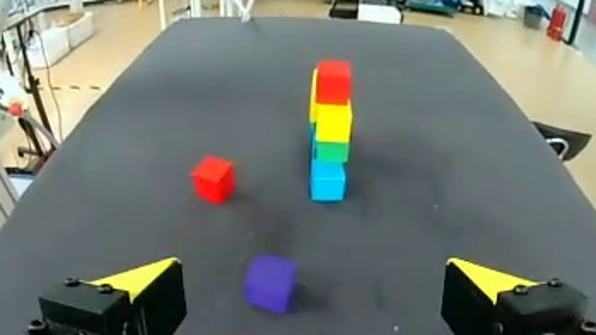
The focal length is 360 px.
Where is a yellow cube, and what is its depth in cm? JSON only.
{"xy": [333, 117], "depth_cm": 32.1}
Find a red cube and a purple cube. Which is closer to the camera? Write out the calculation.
Red cube: at (216, 180), depth ≈ 32.0 cm
Purple cube: at (268, 282), depth ≈ 23.6 cm
Compare the depths: 23.6 < 32.0
Closer to the camera: purple cube
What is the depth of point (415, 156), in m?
0.410
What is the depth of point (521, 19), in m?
4.318
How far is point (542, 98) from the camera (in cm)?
242.3
